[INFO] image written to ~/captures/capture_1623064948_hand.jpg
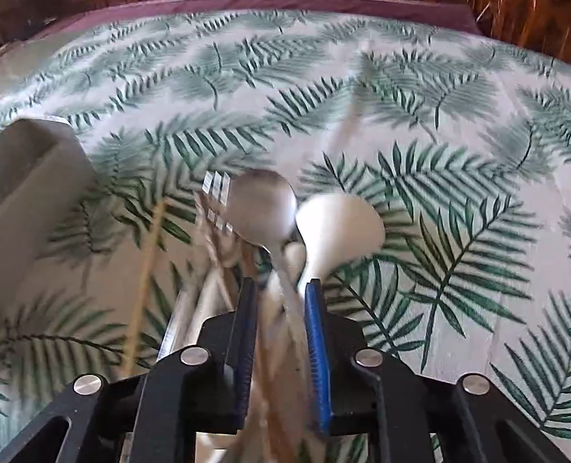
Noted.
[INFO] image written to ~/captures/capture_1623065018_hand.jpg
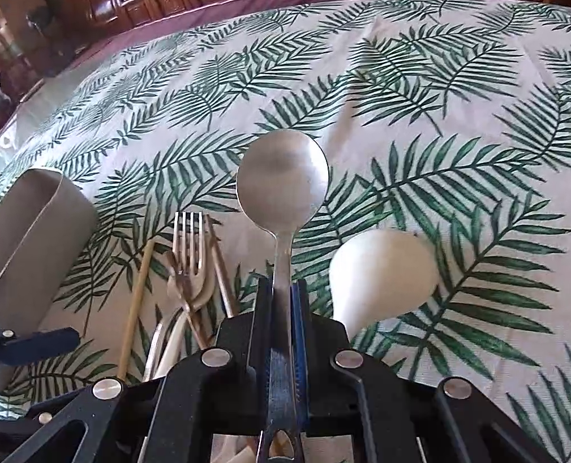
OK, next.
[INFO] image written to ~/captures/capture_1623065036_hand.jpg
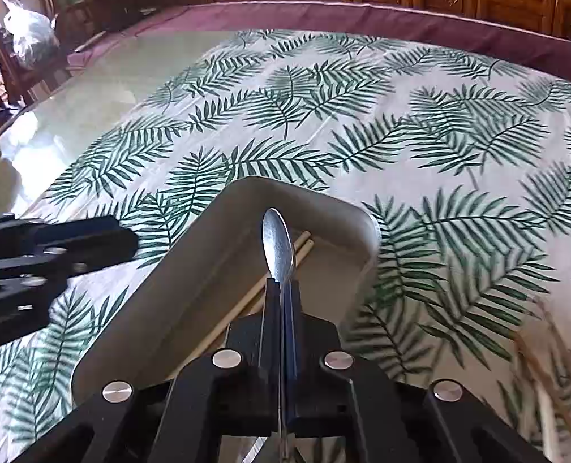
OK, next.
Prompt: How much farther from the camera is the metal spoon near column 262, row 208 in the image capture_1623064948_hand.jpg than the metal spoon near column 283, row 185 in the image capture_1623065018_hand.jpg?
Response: 57 millimeters

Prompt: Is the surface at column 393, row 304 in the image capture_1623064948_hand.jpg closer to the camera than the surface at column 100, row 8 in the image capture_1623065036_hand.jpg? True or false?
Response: true

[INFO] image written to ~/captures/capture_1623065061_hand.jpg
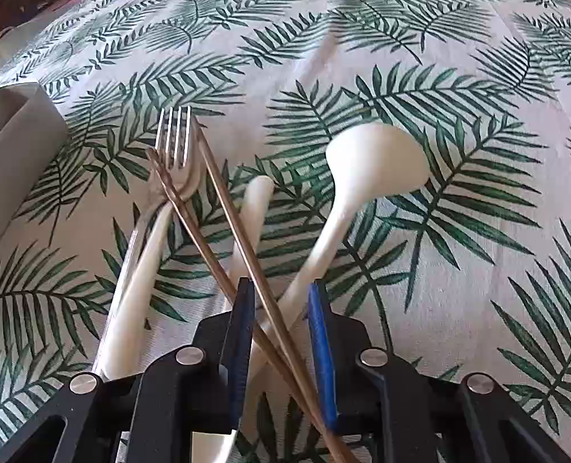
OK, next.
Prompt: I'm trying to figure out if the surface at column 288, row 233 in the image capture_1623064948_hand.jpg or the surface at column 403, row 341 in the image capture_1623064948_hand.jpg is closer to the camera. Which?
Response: the surface at column 403, row 341 in the image capture_1623064948_hand.jpg

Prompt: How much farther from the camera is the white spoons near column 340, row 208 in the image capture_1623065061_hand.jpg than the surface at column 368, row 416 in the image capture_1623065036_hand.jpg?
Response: 90 millimeters

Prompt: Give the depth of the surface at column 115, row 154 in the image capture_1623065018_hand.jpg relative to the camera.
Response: 352 millimeters

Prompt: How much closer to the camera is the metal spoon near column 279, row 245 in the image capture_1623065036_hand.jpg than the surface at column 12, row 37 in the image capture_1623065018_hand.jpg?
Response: 1110 millimeters

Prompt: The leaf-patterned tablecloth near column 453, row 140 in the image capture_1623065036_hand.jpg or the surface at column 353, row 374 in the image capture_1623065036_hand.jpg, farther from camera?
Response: the leaf-patterned tablecloth near column 453, row 140 in the image capture_1623065036_hand.jpg

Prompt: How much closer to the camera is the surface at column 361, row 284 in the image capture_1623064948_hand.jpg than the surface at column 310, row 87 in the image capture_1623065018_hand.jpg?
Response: 110 millimeters

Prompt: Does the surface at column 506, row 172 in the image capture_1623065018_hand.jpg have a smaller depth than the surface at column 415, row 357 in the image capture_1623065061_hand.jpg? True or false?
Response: false

